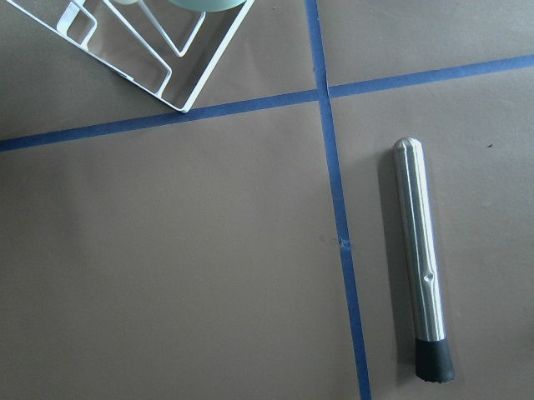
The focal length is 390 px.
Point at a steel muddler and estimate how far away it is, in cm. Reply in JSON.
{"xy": [421, 267], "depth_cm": 32.6}
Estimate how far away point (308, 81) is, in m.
0.338
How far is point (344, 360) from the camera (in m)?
0.353
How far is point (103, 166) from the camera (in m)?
0.350
